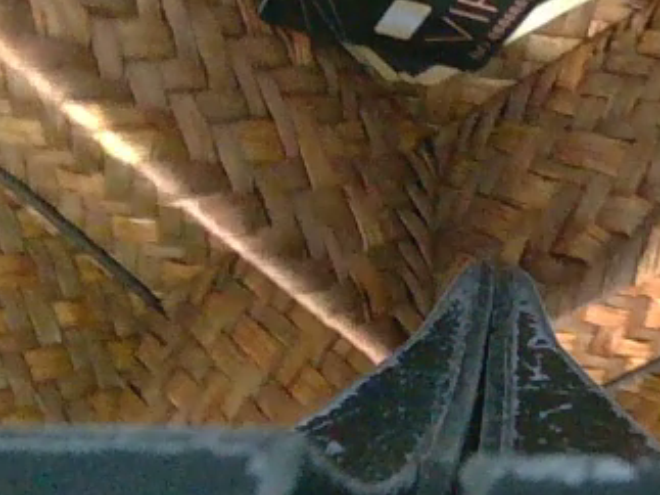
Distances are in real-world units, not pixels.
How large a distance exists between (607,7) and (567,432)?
131mm

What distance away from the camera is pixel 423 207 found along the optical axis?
0.659 ft

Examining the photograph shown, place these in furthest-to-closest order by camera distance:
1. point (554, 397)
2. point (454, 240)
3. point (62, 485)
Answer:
point (454, 240)
point (554, 397)
point (62, 485)

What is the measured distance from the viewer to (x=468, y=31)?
187 millimetres

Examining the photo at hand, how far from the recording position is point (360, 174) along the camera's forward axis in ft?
0.610

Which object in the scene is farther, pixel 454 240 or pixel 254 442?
pixel 454 240

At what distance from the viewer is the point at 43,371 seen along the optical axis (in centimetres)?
23.5

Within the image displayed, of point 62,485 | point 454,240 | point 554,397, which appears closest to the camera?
point 62,485

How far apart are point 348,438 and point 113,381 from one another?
7.10 inches

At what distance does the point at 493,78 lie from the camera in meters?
0.199

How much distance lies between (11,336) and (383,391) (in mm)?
158

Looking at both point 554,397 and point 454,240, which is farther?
point 454,240

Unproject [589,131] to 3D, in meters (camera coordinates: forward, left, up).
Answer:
(0.177, -0.054, 0.024)

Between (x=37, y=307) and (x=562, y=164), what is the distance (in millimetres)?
137

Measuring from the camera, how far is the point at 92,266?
26.0 cm

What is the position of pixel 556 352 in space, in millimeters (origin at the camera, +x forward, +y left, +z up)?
(101, -26, -12)

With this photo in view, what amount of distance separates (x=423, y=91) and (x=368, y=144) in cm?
2.1

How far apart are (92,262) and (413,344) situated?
169 mm

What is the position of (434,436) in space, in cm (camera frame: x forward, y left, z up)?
(8.0, -0.9, -1.7)

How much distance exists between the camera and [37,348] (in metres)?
0.236

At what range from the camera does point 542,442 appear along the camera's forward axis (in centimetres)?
7.7

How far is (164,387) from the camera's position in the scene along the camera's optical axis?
0.254 metres
